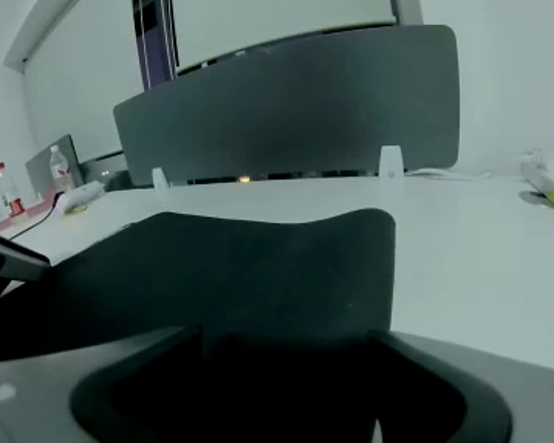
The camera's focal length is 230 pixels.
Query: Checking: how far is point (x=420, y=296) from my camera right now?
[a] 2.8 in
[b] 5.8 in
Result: [b] 5.8 in
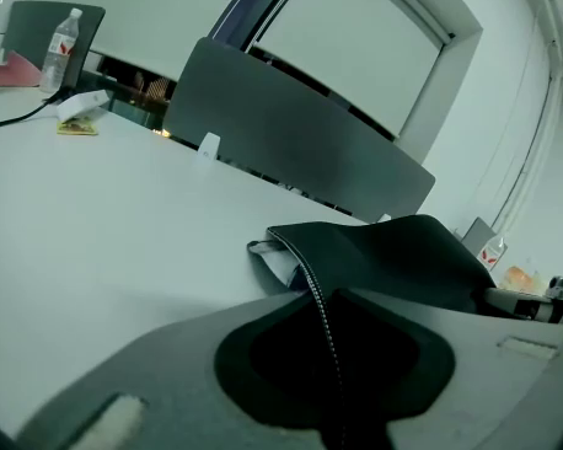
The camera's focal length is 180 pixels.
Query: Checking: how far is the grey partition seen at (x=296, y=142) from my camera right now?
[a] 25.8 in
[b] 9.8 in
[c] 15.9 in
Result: [c] 15.9 in
